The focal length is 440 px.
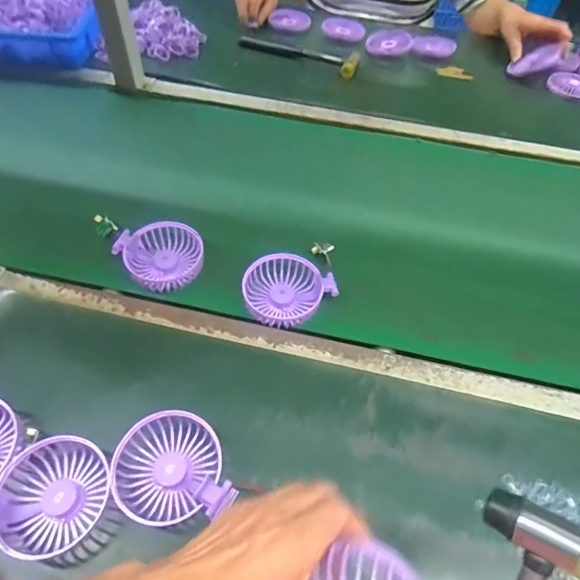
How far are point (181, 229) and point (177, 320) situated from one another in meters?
0.116

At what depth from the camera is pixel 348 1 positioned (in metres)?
1.025

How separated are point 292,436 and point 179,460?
10.4cm

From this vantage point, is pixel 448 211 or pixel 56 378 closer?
pixel 56 378

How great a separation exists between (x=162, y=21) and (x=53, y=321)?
0.640 metres

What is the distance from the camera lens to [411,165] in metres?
0.809

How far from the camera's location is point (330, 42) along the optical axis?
0.878m

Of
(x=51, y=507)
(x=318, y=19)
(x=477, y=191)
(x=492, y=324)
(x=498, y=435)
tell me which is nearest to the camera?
(x=51, y=507)

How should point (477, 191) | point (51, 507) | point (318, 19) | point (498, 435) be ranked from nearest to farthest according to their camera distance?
point (51, 507)
point (498, 435)
point (477, 191)
point (318, 19)

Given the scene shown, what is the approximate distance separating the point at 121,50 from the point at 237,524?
2.336 ft

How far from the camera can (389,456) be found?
0.408 meters

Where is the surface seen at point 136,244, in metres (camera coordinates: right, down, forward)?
(-0.181, -0.053, 0.518)

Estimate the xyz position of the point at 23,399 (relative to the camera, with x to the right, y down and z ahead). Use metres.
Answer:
(-0.254, 0.104, 0.419)

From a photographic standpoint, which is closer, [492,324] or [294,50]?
[492,324]

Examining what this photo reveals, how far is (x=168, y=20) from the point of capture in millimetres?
818

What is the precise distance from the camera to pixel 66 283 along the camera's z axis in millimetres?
507

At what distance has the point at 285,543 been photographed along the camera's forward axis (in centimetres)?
23.6

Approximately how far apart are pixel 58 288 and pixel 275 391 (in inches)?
10.83

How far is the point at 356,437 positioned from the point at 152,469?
0.608 feet

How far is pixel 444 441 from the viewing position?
16.52 inches

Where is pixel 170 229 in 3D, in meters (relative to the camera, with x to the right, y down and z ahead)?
(-0.146, -0.073, 0.537)

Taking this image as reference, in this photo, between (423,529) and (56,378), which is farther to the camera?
(56,378)

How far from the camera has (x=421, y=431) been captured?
0.424 m
